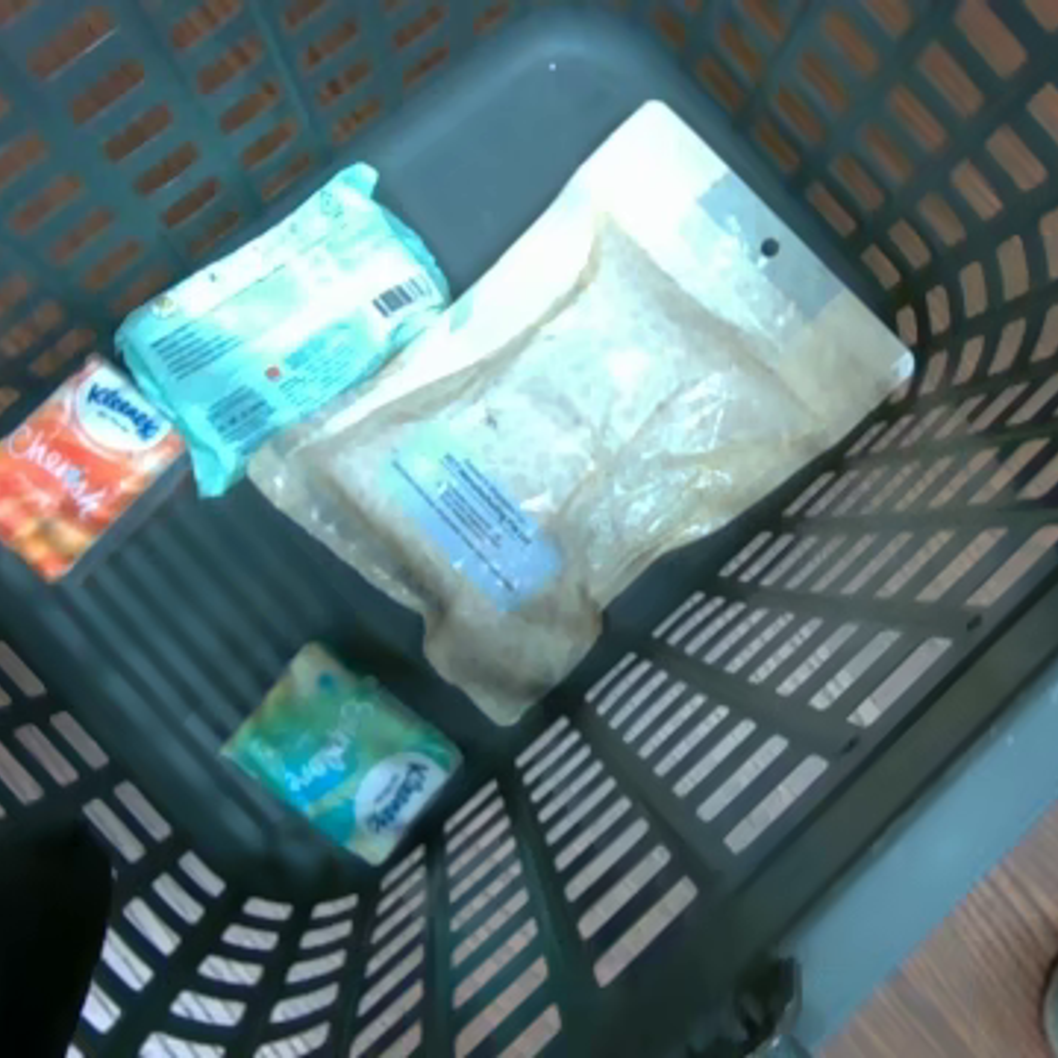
is the orange pack over 0.85 in wide
=> Yes.
How far does the orange pack extend at its longest? Reply in plain English.
=> 2.8 in, roughly.
What's the distance to the orange pack from the camera position? Reply in plain English.
=> 13.7 in.
